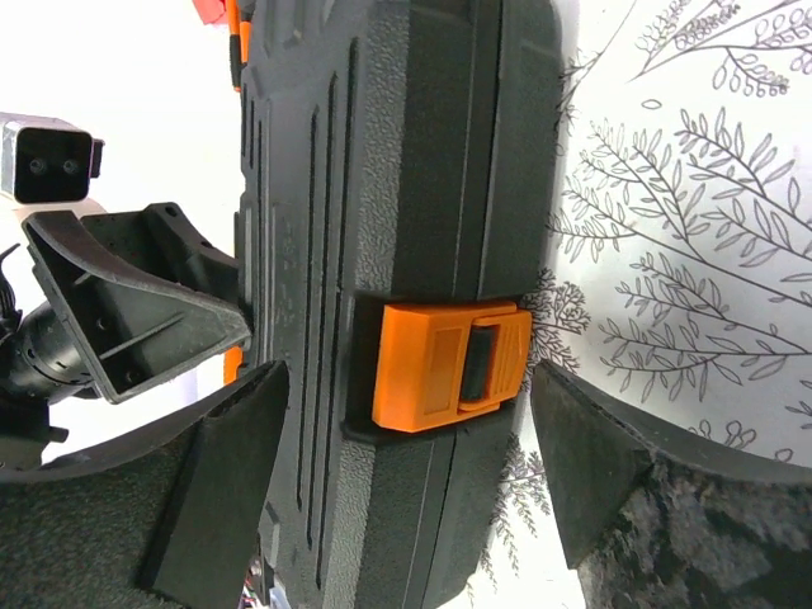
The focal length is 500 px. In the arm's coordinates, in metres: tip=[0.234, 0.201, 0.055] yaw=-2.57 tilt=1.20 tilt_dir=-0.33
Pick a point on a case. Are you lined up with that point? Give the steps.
Case: at (382, 152)
Where the gripper would land if it went straight down: (408, 372)
Gap right in the picture ≈ 0.010 m (measured parallel to the ground, though from here the point appears left of the landing spot)
Gap up in the picture ≈ 0.061 m
Picture right, in the arm's axes = (cos(yaw), sin(yaw)) = (cos(-2.57), sin(-2.57)) = (-0.841, -0.541)
Picture up, in the arm's axes = (-sin(yaw), cos(yaw)) = (0.541, -0.841)
Move = gap right × picture right + gap up × picture up = 0.010 × (-0.841, -0.541) + 0.061 × (0.541, -0.841) = (0.025, -0.057) m
New position = tip + move = (0.234, 0.201) + (0.025, -0.057) = (0.259, 0.144) m
Distance to move = √(0.025² + (-0.057)²) = 0.062 m
Lined up (within 0.02 m)? 0.062 ≥ 0.02, so no
